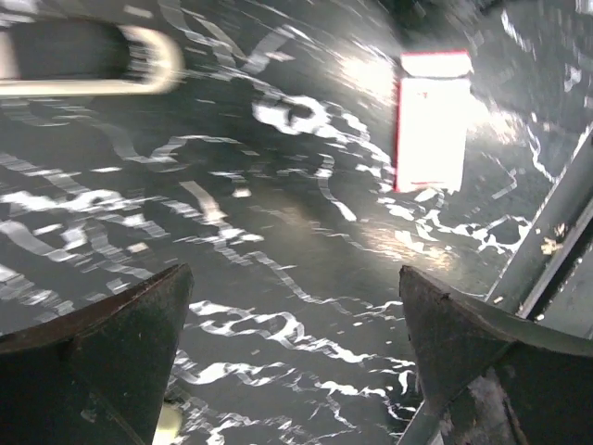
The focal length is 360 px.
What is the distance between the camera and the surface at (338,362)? Approximately 29.3 cm.
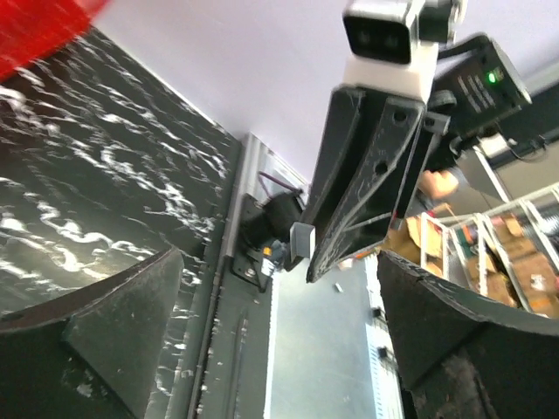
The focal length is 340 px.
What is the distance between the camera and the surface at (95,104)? Approximately 54.7 cm.
